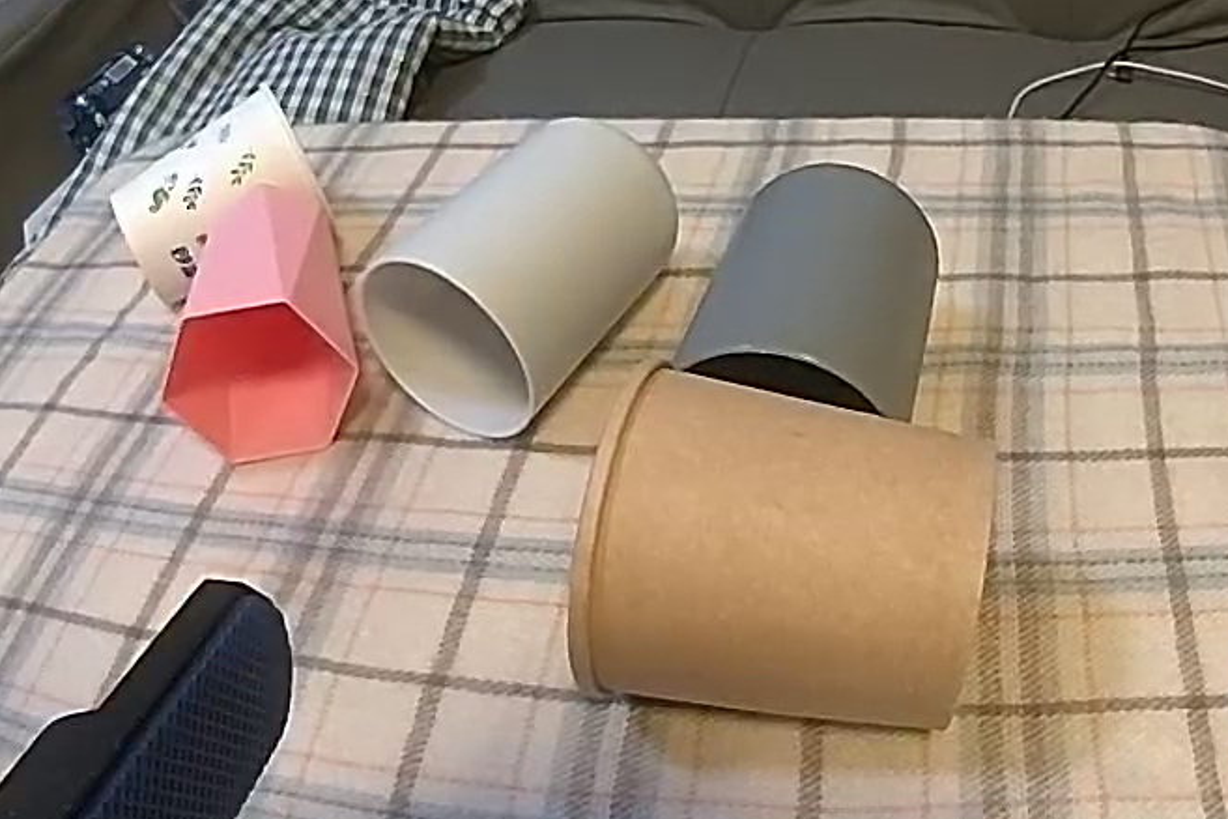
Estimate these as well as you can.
**Question:** If this scene were split into depth-ordered layers for compositing, would the layer for the brown paper cup at (784, 548) sit above the layer for the white leaf-print cup at (206, 184)?
**Answer:** yes

**Question:** Suppose the robot picks up the brown paper cup at (784, 548), then the light grey cup at (520, 270). Which way does its hand move between the picks, left or right?
**Answer:** left

**Question:** If the brown paper cup at (784, 548) tows the light grey cup at (520, 270) behind it, which way is the pair heading in the image, right or left?
**Answer:** right

**Question:** Which side of the pink hexagonal cup at (268, 346) is the midpoint between the dark grey cup at (819, 290) and the pink hexagonal cup at (268, 346), right or left?
**Answer:** right

**Question:** If a waterline drawn on the image rose steadily from its bottom edge, which of the pink hexagonal cup at (268, 346) or the white leaf-print cup at (206, 184) would it reach first?
**Answer:** the pink hexagonal cup

**Question:** Would cropping away the right half of this picture keep the pink hexagonal cup at (268, 346) in view?
**Answer:** yes

